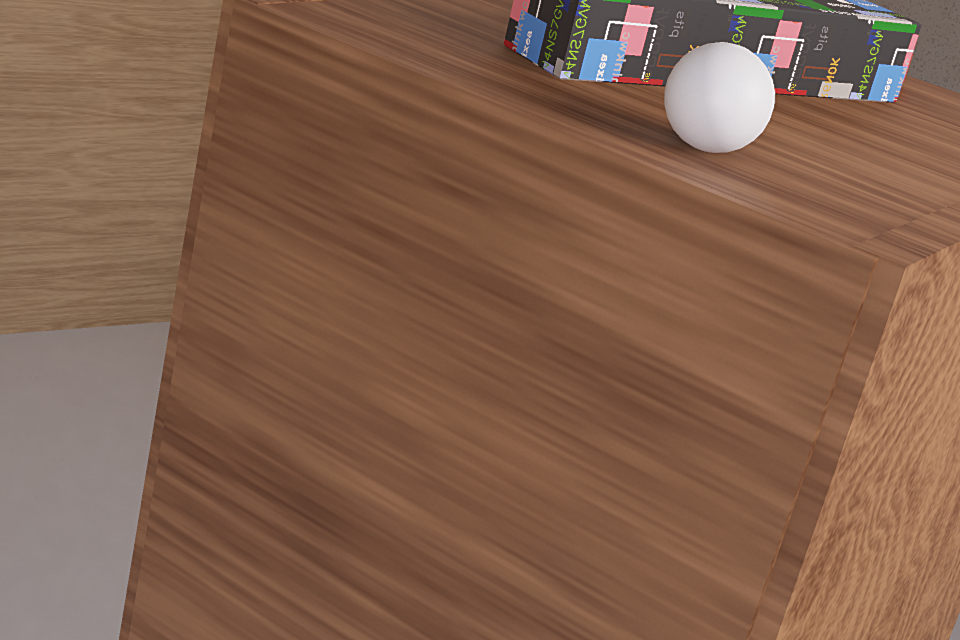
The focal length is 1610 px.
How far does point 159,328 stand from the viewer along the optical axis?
3664 mm

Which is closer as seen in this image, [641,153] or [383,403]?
[641,153]

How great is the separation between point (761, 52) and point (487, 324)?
18.0cm

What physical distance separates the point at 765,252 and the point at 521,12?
0.18 meters

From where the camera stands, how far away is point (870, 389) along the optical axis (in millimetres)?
520

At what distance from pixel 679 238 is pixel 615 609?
0.459ft

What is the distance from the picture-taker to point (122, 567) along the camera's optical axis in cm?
276.3

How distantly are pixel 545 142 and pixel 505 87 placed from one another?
44 millimetres

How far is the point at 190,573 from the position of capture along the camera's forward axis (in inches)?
27.87

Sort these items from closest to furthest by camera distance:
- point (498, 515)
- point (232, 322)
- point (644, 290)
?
point (644, 290) → point (498, 515) → point (232, 322)

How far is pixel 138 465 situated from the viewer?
308.7 cm

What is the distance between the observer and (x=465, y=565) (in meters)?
0.62

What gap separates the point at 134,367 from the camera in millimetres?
3459

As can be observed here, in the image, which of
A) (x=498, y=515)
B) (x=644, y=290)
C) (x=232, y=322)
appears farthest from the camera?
(x=232, y=322)

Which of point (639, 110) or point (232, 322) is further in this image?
point (232, 322)

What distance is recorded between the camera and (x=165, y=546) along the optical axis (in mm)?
714

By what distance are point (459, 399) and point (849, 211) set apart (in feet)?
0.52

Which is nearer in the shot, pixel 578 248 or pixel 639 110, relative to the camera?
pixel 578 248

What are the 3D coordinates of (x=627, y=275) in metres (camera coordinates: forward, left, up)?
(0.551, -0.050, 0.015)

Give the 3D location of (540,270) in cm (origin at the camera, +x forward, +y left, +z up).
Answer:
(57.1, -2.1, 1.8)

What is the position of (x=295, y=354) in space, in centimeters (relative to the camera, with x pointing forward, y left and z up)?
(64.6, 7.4, -1.4)

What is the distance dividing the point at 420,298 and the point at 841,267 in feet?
0.55

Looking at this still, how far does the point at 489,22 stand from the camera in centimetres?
69.0
